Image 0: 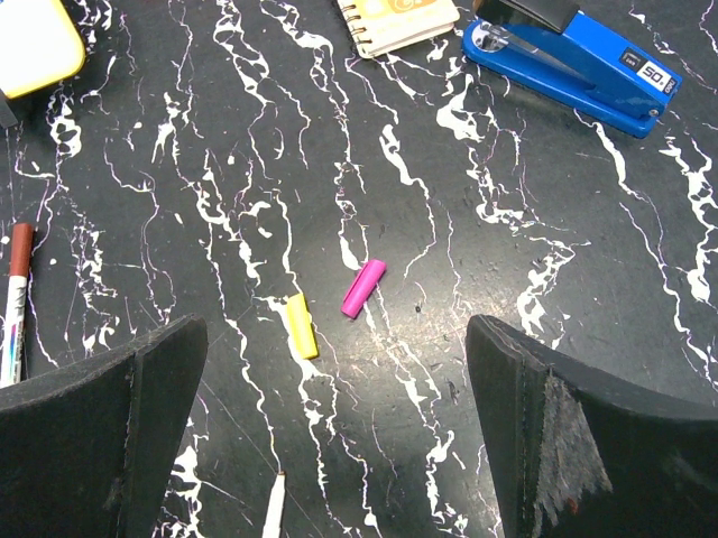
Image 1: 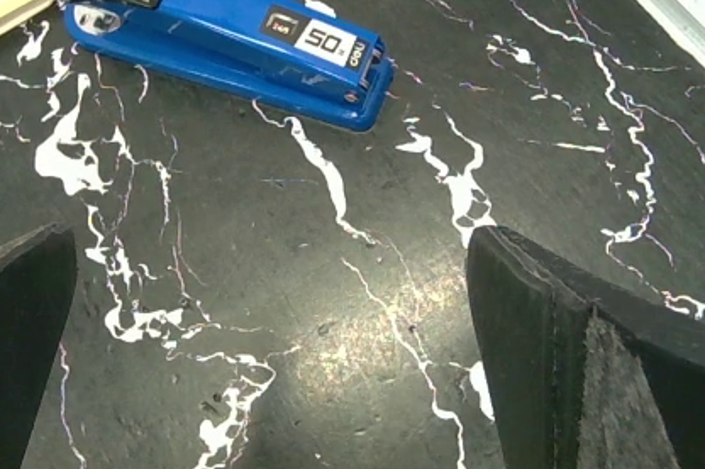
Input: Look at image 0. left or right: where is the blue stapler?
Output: right
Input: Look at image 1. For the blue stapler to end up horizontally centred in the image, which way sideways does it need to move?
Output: right
